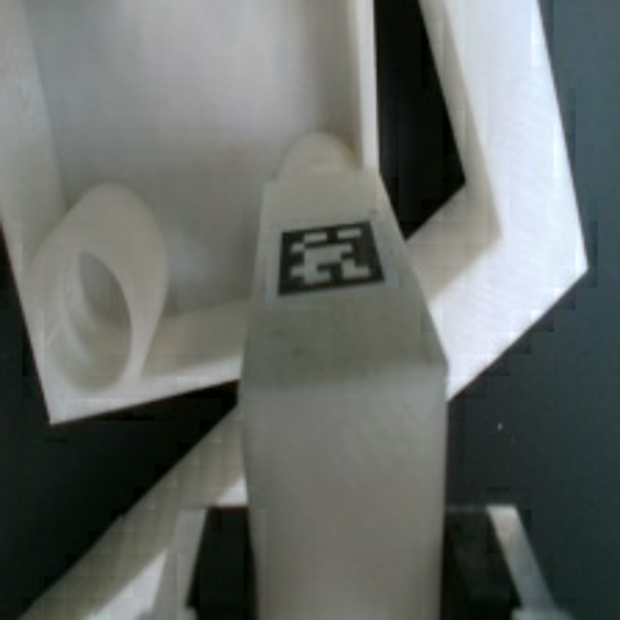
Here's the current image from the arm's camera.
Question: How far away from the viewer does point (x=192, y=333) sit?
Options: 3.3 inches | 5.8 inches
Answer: 5.8 inches

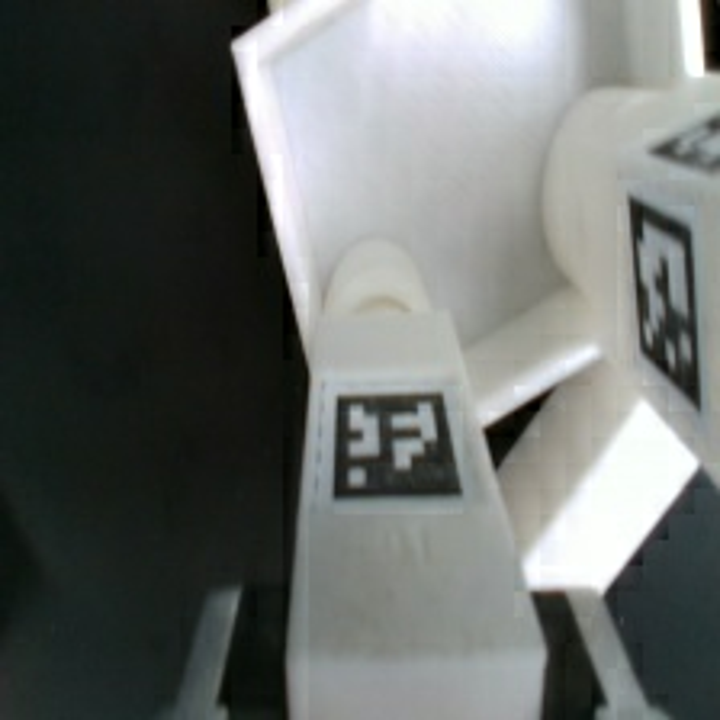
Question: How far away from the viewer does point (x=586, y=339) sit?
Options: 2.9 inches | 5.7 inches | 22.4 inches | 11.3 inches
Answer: 5.7 inches

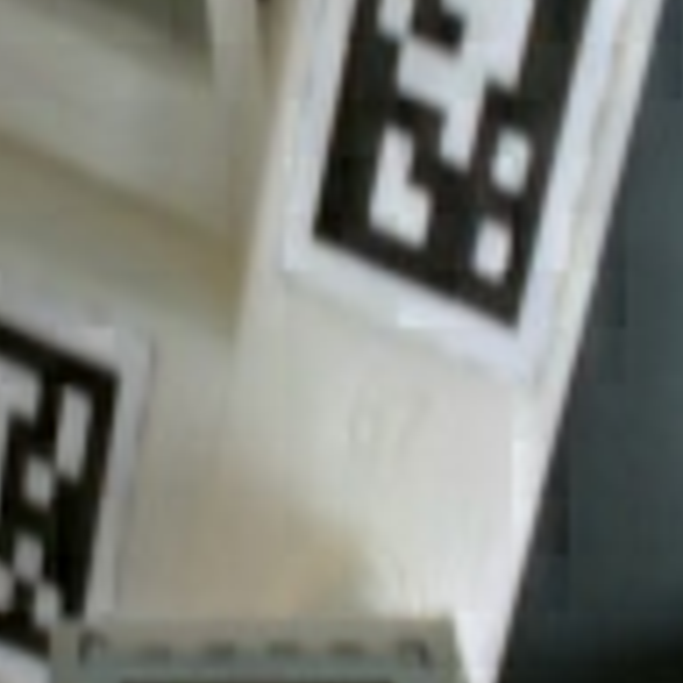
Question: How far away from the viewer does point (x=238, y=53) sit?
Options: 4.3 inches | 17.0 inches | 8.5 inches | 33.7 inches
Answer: 4.3 inches

